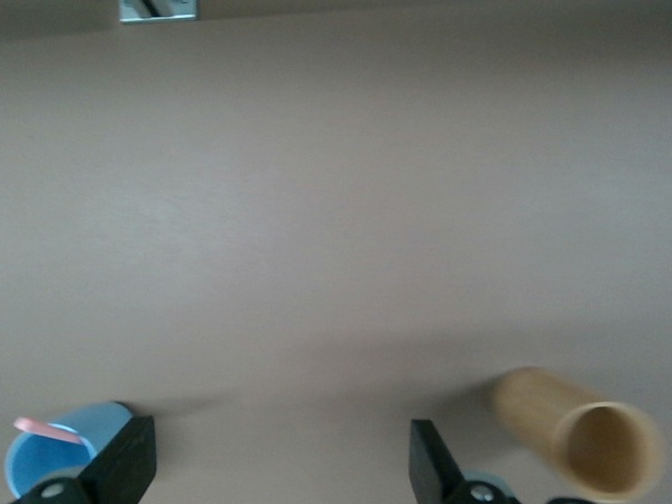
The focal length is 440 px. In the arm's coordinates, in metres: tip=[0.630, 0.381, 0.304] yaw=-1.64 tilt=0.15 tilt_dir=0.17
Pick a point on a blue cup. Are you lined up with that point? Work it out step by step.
Blue cup: at (37, 457)
Spot straight below the gripper: (314, 335)
Offset right in the picture ≈ -0.259 m
Offset up in the picture ≈ -0.103 m
Picture right, in the arm's axes = (cos(yaw), sin(yaw)) = (cos(-1.64), sin(-1.64)) = (-0.069, -0.998)
Picture up, in the arm's axes = (-sin(yaw), cos(yaw)) = (0.998, -0.069)
Move = offset right * picture right + offset up * picture up = -0.259 * (-0.069, -0.998) + (-0.103) * (0.998, -0.069) = (-0.085, 0.266) m
Goal = tip + move = (0.630, 0.381) + (-0.085, 0.266) = (0.545, 0.647) m
Distance to move = sqrt((-0.085)^2 + 0.266^2) = 0.279 m
Lined up (within 0.02 m)? 0.279 >= 0.02, so no
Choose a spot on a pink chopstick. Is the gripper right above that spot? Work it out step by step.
Pink chopstick: at (29, 425)
Spot straight below the gripper: (314, 335)
Offset right in the picture ≈ -0.234 m
Offset up in the picture ≈ -0.059 m
Picture right, in the arm's axes = (cos(yaw), sin(yaw)) = (cos(-1.64), sin(-1.64)) = (-0.069, -0.998)
Picture up, in the arm's axes = (-sin(yaw), cos(yaw)) = (0.998, -0.069)
Move = offset right * picture right + offset up * picture up = -0.234 * (-0.069, -0.998) + (-0.059) * (0.998, -0.069) = (-0.043, 0.238) m
Goal = tip + move = (0.630, 0.381) + (-0.043, 0.238) = (0.587, 0.619) m
Distance to move = sqrt((-0.043)^2 + 0.238^2) = 0.242 m
Lined up (within 0.02 m)? 0.242 >= 0.02, so no
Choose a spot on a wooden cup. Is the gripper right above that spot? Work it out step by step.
Wooden cup: at (603, 443)
Spot straight below the gripper: (314, 335)
Offset right in the picture ≈ 0.267 m
Offset up in the picture ≈ -0.098 m
Picture right, in the arm's axes = (cos(yaw), sin(yaw)) = (cos(-1.64), sin(-1.64)) = (-0.069, -0.998)
Picture up, in the arm's axes = (-sin(yaw), cos(yaw)) = (0.998, -0.069)
Move = offset right * picture right + offset up * picture up = 0.267 * (-0.069, -0.998) + (-0.098) * (0.998, -0.069) = (-0.116, -0.260) m
Goal = tip + move = (0.630, 0.381) + (-0.116, -0.260) = (0.514, 0.121) m
Distance to move = sqrt((-0.116)^2 + (-0.260)^2) = 0.285 m
Lined up (within 0.02 m)? 0.285 >= 0.02, so no
